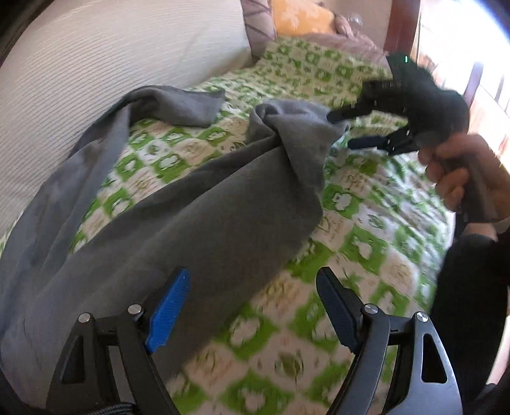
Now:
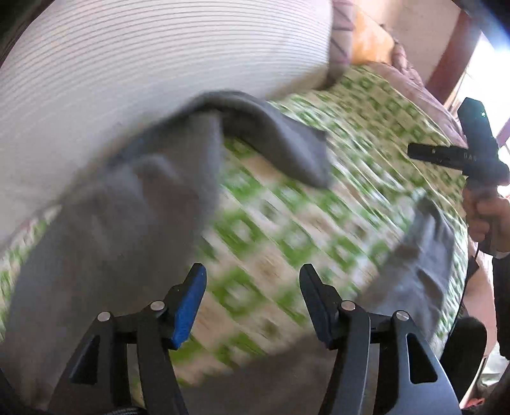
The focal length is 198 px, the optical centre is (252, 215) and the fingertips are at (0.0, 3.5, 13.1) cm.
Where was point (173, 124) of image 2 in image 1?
[106, 120]
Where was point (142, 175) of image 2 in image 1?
[83, 153]
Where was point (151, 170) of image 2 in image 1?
[87, 149]
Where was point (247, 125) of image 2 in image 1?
[152, 106]
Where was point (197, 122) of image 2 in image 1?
[118, 113]
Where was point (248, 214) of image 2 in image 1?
[138, 155]
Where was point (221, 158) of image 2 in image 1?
[130, 130]
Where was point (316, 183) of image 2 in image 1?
[202, 124]
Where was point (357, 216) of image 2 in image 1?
[236, 136]
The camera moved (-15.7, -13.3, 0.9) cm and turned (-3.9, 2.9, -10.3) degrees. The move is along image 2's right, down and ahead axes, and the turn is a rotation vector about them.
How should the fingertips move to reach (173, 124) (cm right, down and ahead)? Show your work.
Match in image 1: (106, 120)
Lens distortion: too large to triangulate
Depth by eye: about 24.5 cm
Right of the camera: about -11.4 cm
Down from the camera: about -13.0 cm
Offset = (right, down, depth) - fingertips = (-11.4, -13.0, 24.5) - (0.0, 3.5, 13.1) = (-11.4, -16.5, 11.4) cm
Between the fingers? no
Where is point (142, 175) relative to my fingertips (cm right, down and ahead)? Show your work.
Match in image 1: (83, 153)
Lens distortion: too large to triangulate
Depth by eye: about 21.2 cm
Right of the camera: about -13.6 cm
Down from the camera: about -4.9 cm
Offset = (right, down, depth) - fingertips = (-13.6, -4.9, 21.2) - (0.0, 3.5, 13.1) = (-13.6, -8.4, 8.1) cm
Between the fingers? no
